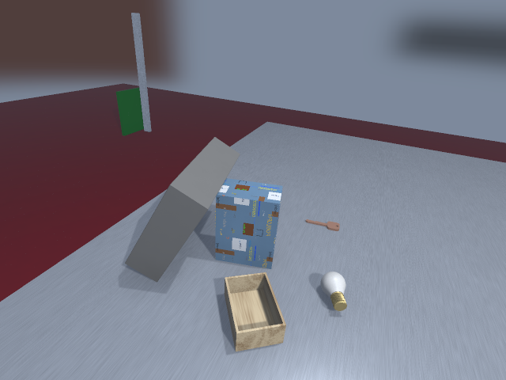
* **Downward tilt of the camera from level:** 28 degrees
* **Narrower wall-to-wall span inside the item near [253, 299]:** 41 mm
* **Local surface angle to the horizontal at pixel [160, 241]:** 90 degrees
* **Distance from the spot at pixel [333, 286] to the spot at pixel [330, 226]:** 141 mm
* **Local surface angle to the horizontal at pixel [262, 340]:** 90 degrees
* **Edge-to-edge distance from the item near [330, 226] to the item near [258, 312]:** 154 mm
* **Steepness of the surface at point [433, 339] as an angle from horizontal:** 0 degrees
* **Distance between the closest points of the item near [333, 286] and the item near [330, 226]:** 112 mm
